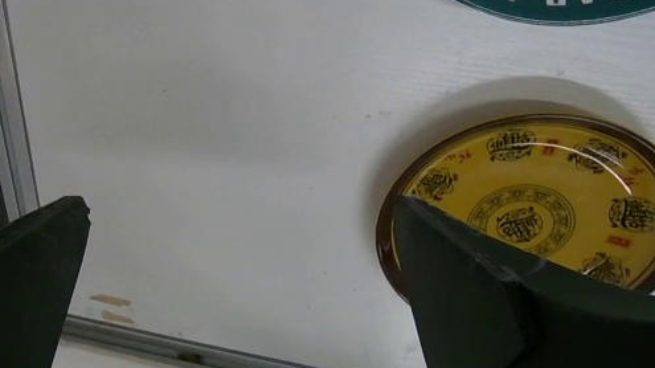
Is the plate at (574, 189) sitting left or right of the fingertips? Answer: From what I can see, right.
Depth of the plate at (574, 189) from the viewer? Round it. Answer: Somewhere near 26 centimetres.
